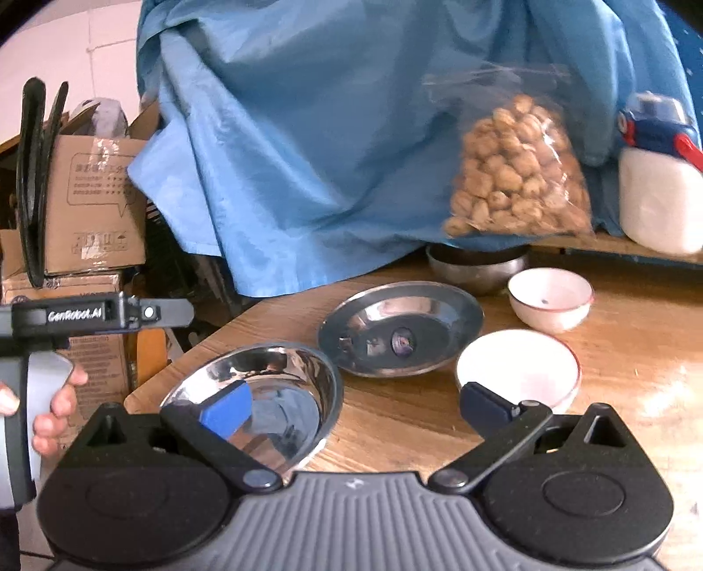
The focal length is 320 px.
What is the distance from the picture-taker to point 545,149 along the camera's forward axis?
0.257m

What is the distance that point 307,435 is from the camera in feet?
0.713

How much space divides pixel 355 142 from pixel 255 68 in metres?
0.177

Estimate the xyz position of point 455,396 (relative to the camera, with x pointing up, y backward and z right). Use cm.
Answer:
(-7.1, -23.6, 7.7)

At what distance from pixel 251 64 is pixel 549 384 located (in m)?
0.482

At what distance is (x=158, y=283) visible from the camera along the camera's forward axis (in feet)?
2.328

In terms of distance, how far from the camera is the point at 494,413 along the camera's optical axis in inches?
3.74

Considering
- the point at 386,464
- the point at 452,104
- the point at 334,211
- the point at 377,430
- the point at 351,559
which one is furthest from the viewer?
the point at 334,211

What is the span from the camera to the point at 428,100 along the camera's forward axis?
35.3 centimetres

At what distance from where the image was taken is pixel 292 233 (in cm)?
49.2

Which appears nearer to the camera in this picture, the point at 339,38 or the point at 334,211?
the point at 339,38

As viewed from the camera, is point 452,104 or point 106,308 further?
point 452,104

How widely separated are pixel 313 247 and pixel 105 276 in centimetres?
32.5

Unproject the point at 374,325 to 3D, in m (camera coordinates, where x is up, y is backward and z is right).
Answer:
(-0.022, -0.348, 0.020)

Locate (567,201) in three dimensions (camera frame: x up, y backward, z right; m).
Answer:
(0.101, -0.259, 0.209)

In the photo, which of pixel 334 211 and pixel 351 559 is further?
pixel 334 211

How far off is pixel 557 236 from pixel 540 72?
20.0 cm

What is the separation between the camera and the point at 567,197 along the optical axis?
0.259m

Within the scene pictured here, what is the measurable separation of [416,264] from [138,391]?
41.7 cm

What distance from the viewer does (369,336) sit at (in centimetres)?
33.4

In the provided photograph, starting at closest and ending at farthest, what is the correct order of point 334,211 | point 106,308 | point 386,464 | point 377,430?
point 106,308 → point 386,464 → point 377,430 → point 334,211

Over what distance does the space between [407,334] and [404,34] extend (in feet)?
1.144

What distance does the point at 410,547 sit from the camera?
3.9cm
